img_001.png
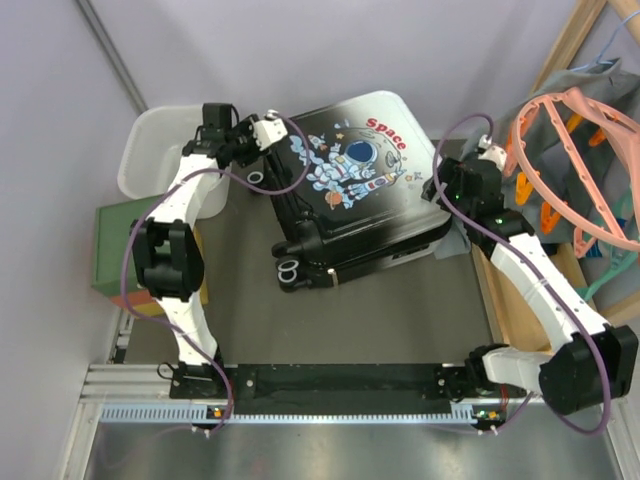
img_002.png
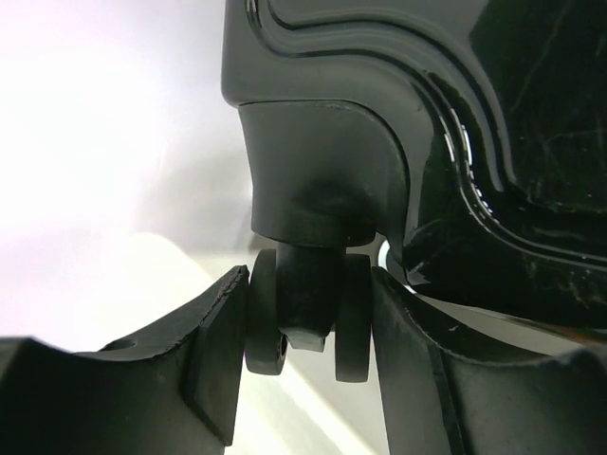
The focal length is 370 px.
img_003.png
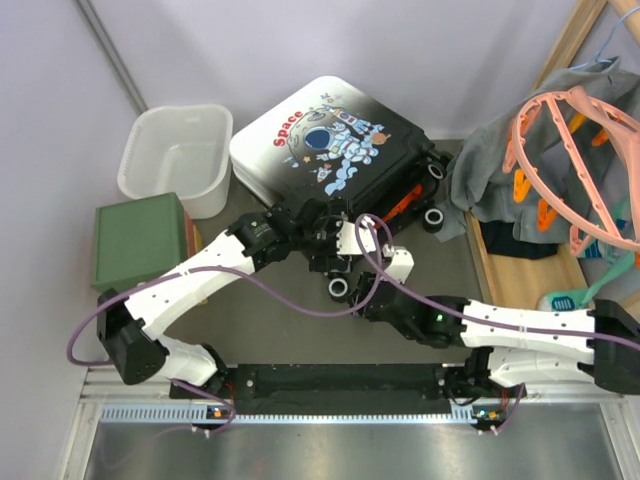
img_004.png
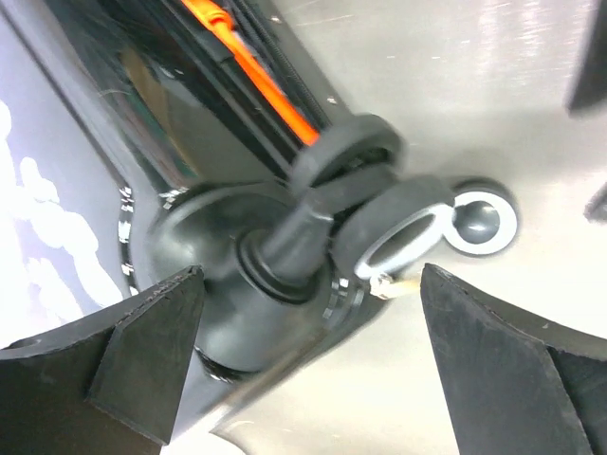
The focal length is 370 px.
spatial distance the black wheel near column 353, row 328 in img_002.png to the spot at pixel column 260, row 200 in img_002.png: 58 mm
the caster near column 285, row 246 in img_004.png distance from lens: 144 mm
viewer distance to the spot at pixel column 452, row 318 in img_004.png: 114 mm
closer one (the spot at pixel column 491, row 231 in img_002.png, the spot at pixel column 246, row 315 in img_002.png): The spot at pixel column 491, row 231 in img_002.png
